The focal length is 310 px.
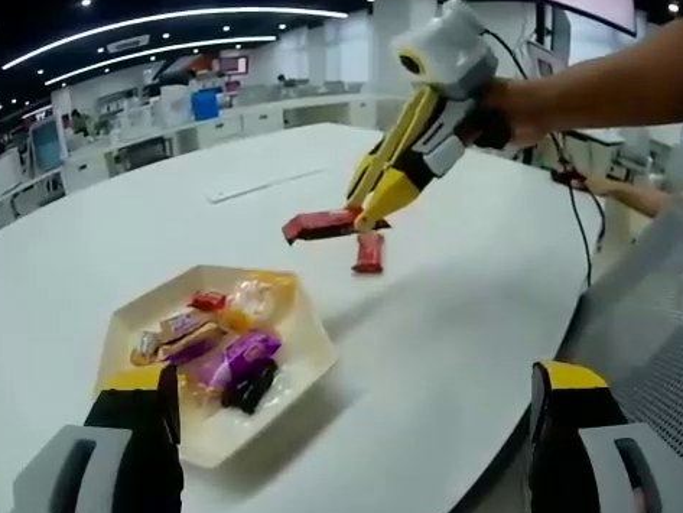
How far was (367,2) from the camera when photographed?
420.7 centimetres

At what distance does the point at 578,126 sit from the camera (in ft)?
0.68

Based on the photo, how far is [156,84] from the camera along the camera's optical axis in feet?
16.14

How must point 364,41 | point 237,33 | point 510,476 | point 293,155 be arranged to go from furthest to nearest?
point 237,33
point 364,41
point 293,155
point 510,476

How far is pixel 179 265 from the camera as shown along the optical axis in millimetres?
371

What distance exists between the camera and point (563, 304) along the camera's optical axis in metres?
0.28

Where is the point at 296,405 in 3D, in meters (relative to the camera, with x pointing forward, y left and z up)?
(0.210, 0.034, -0.112)

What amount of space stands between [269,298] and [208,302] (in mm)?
66

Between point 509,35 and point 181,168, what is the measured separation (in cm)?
496.9

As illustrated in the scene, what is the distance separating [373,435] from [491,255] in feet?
0.93

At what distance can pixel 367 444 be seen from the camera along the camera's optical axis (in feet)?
0.59

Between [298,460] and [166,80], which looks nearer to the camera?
[298,460]

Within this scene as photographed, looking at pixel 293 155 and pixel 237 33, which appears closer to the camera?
pixel 293 155

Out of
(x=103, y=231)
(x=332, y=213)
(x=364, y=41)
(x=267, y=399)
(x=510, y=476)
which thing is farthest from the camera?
(x=364, y=41)

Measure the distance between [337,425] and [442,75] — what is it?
28.0 centimetres

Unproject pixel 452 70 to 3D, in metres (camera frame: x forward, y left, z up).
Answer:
(0.199, -0.089, 0.147)

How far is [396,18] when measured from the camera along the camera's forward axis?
3462 millimetres

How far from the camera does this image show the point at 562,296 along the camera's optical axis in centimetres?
28.7

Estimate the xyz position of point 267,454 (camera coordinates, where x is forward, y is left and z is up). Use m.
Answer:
(0.173, 0.051, -0.136)

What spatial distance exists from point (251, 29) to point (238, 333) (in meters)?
7.37

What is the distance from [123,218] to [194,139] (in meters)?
2.10

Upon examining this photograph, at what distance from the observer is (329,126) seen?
127.6 cm

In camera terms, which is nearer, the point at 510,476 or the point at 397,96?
the point at 510,476
